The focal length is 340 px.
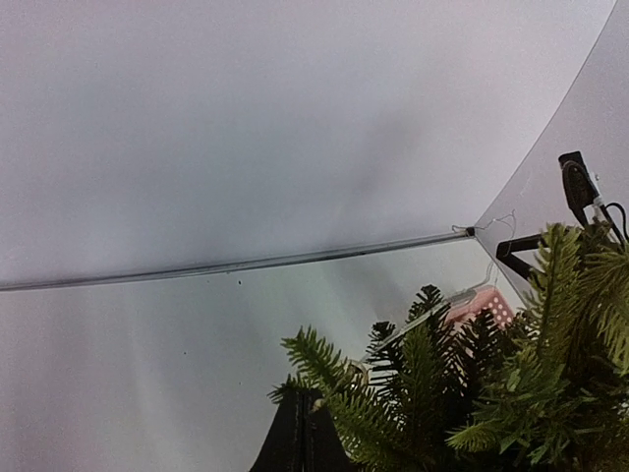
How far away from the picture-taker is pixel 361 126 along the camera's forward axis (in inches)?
16.74

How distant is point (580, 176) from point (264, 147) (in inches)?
13.51

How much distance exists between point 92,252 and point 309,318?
0.33 m

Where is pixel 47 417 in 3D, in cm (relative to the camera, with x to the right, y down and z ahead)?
(-30.0, 21.7, 26.5)

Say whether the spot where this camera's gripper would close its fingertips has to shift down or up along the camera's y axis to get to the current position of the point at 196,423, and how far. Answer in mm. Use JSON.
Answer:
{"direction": "down", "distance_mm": 172}

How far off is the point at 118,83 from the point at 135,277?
290mm

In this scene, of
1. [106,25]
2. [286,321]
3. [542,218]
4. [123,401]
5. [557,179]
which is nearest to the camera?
[106,25]

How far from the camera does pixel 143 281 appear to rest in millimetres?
442

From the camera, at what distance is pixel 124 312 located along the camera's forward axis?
39.9 centimetres

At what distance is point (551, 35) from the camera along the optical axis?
1.325 feet

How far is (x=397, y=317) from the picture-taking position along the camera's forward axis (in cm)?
53.9

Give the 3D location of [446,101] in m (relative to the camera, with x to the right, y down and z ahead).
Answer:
(0.211, -0.192, 0.445)

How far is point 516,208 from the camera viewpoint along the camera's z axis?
71.2cm

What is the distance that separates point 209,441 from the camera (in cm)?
32.3

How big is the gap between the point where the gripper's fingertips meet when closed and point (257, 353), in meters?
0.35

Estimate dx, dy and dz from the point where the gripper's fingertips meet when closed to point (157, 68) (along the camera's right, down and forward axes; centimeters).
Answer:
(-13.9, -20.5, 17.6)

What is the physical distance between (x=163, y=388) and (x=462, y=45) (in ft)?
1.93

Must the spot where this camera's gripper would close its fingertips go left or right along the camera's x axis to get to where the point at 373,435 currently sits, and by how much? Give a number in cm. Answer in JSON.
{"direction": "right", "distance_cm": 3.0}

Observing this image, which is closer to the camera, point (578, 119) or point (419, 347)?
point (419, 347)

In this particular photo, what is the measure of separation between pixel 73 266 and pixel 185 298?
0.17 meters

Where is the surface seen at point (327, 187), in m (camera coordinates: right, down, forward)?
(0.032, -0.063, 0.488)

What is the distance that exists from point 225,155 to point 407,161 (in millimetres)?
293

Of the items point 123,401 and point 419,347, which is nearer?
point 419,347

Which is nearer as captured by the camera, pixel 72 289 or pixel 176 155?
pixel 176 155

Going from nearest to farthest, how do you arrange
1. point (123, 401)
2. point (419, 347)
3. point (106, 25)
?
1. point (419, 347)
2. point (106, 25)
3. point (123, 401)

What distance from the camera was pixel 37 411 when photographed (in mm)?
264

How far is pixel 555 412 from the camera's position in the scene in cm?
8.1
